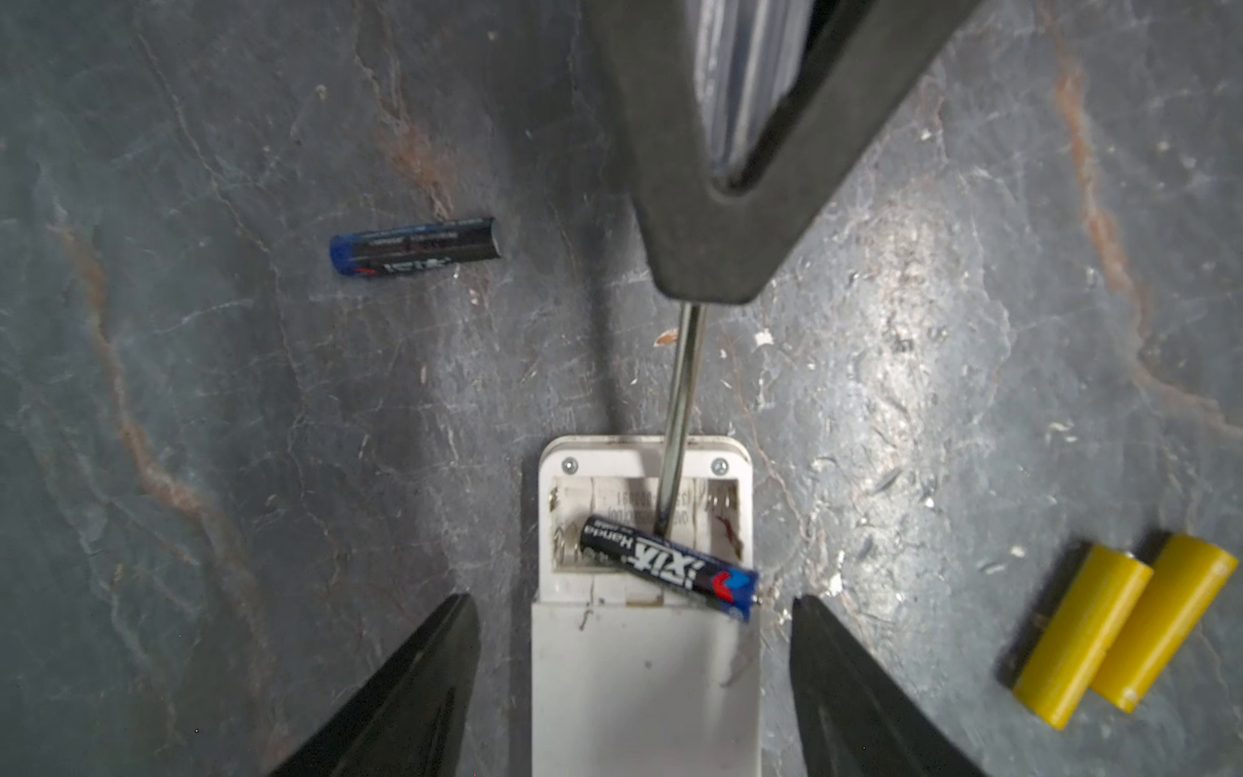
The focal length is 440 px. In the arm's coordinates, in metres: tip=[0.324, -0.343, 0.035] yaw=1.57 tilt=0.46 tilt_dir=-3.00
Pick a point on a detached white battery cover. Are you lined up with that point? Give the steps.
Detached white battery cover: pixel (645, 667)
Going straight down, the gripper lands at: (628, 602)
Error right in the image: about 0.004 m
Error up in the image: about -0.015 m
Image right, in the arm's axes = (cos(yaw), sin(yaw)) = (cos(1.57), sin(1.57)) = (0.001, 1.000)
Image up, in the arm's axes = (-sin(yaw), cos(yaw)) = (-1.000, 0.001)
Move = error right * image right + error up * image up = 0.004 * (0.001, 1.000) + (-0.015) * (-1.000, 0.001) = (0.015, 0.004) m
Goal = tip + move = (0.324, -0.343) + (0.015, 0.004) = (0.339, -0.339) m
Distance to move = sqrt(0.015^2 + 0.004^2) = 0.016 m
Lined up (within 0.02 m)? 0.016 < 0.02, so yes
